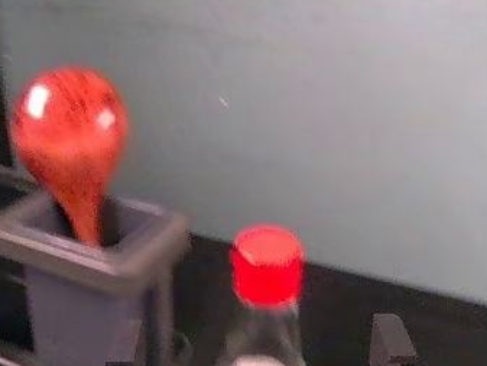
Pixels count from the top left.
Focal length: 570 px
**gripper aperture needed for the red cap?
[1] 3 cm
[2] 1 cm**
1

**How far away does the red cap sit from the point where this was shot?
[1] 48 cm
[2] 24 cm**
2

